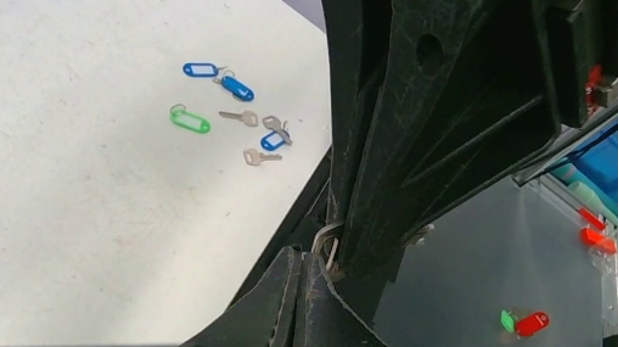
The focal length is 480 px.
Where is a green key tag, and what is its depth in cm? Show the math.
Position in the image: (181, 117)
Opposite edges: (170, 109), (209, 132)
Size in pixels = √((209 - 170)² + (132 - 109)²) = 45 px
Physical size ≈ 5.3 cm
Depth = focal length × physical size / size in pixels = 480 × 5.3 / 45 = 56.5 cm
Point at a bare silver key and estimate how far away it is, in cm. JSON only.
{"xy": [270, 121], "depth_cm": 64.8}
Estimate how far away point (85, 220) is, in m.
0.464
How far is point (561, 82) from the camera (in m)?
0.126
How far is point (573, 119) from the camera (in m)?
0.140
